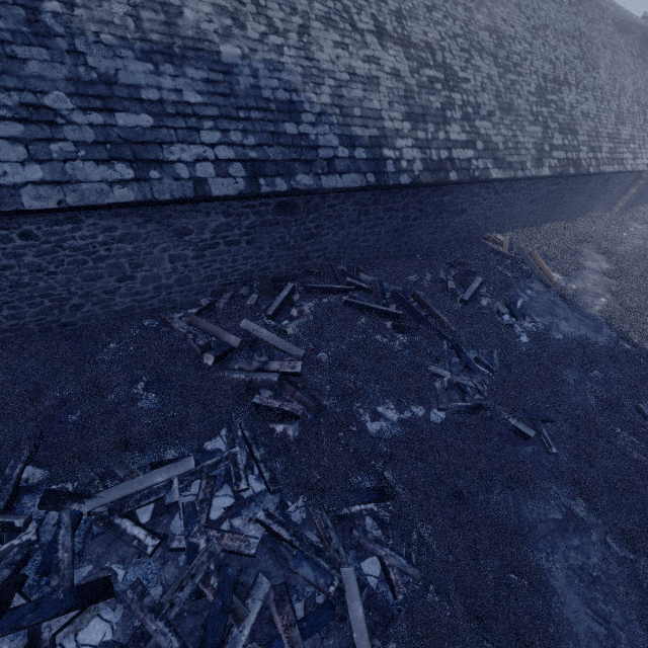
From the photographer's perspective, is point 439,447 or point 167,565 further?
point 439,447

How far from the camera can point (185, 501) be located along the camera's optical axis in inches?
189

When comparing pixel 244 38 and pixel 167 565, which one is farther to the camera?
pixel 244 38

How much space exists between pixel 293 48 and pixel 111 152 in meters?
4.60

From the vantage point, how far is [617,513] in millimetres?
5688

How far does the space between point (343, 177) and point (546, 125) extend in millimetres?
10716

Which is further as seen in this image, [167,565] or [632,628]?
[632,628]

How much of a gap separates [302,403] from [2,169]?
18.6 feet

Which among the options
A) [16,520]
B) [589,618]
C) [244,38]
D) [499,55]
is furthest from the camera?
[499,55]

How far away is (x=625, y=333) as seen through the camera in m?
10.0

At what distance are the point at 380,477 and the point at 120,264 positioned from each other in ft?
19.8

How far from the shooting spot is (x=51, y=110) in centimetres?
480

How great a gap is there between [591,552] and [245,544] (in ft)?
18.6

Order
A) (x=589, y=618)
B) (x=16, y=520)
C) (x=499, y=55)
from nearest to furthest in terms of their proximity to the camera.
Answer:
(x=16, y=520) < (x=589, y=618) < (x=499, y=55)

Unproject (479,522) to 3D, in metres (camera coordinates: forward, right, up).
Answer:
(5.20, 2.49, -3.19)

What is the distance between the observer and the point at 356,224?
8742 millimetres

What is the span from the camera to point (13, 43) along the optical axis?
4629mm

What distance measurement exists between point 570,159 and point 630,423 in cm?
1150

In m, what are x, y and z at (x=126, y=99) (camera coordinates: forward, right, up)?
(5.30, -3.24, 3.67)

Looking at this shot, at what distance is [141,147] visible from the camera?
5.38 metres

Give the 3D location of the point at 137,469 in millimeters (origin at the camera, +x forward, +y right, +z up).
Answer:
(4727, -2725, -2120)

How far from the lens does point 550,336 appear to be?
365 inches

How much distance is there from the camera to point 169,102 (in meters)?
5.64
